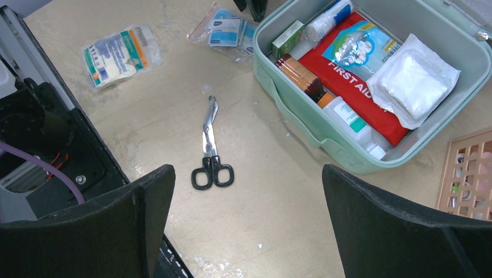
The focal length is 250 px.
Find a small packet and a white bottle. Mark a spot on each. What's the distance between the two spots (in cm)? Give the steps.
Small packet: pixel (122, 56), depth ~ 42.2 cm
White bottle: pixel (337, 109), depth ~ 33.6 cm
Gap across the image ~ 34.8 cm
Depth gap = 42.2 - 33.6 = 8.6 cm
Straight-line distance = sqrt(gap across the image**2 + depth gap**2) = sqrt(34.8**2 + 8.6**2) = 35.8 cm
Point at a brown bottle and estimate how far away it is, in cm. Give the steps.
Location: (303, 77)
Edge pixels: (281, 57), (323, 95)
Size in pixels = sqrt((323 - 281)**2 + (95 - 57)**2) = 57 px
True size ~ 8.0 cm
Depth = focal length * true size / size in pixels = 250 * 8.0 / 57 = 35.1 cm
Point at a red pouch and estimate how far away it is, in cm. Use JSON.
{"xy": [342, 82], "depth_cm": 37.7}
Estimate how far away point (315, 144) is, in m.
0.335
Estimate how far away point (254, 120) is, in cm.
39.3
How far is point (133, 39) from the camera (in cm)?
43.4
